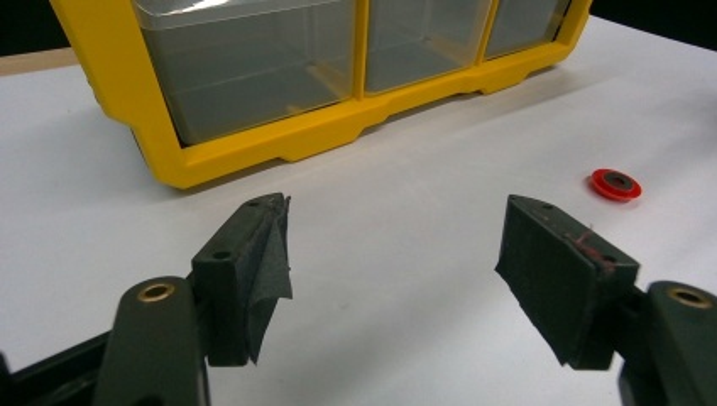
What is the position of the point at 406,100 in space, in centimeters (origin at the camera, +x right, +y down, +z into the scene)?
(3.6, -7.7, 27.3)

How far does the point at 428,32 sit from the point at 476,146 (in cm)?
8.7

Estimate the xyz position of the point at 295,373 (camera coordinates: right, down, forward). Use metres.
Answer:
(-0.025, 0.066, 0.143)

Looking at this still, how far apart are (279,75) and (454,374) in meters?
0.179

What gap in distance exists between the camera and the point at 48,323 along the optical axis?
0.152 m

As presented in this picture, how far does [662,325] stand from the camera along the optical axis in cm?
5.8

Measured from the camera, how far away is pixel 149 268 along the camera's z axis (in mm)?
175

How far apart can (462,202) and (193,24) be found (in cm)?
17.0

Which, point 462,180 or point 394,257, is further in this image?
point 462,180

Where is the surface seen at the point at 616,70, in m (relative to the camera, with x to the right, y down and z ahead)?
(0.275, -0.142, 0.388)

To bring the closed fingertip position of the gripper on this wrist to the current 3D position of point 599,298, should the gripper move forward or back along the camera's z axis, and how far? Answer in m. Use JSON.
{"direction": "back", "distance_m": 0.045}

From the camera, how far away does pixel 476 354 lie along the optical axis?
15.3 cm

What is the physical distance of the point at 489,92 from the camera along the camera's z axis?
32.5cm

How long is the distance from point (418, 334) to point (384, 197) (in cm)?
8.8

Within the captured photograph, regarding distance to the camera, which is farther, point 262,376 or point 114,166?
point 114,166

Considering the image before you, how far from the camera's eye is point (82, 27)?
0.142 m

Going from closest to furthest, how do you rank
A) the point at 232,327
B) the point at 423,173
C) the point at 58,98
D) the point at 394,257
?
the point at 232,327 < the point at 394,257 < the point at 423,173 < the point at 58,98

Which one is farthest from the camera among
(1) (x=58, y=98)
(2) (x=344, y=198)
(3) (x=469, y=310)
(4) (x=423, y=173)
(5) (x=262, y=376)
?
(1) (x=58, y=98)

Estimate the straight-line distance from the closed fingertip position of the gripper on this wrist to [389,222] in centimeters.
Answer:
9.4

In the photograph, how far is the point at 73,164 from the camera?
0.228 m

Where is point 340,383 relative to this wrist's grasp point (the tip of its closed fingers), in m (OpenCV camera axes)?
(-0.017, 0.062, 0.028)

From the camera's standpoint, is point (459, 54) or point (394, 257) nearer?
point (394, 257)

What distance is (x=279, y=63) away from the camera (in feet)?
0.683

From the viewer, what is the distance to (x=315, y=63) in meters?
0.221

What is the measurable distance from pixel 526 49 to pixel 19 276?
15.70 inches

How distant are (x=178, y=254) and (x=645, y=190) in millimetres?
289

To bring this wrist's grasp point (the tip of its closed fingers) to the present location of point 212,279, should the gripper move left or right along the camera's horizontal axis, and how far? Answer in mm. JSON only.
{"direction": "left", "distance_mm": 37}
